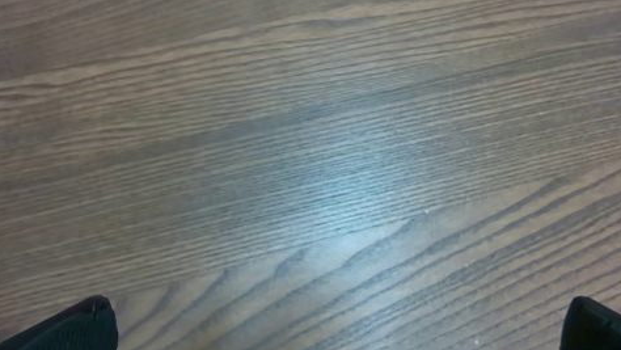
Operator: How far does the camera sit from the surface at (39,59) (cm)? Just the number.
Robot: 30.1
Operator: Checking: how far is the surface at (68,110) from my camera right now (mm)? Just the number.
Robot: 291
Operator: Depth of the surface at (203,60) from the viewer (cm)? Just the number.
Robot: 30.0
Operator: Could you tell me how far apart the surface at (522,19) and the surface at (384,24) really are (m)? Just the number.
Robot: 0.105
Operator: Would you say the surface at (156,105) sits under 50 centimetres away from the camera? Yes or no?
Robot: Yes.
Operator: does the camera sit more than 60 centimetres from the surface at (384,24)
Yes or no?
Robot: No.
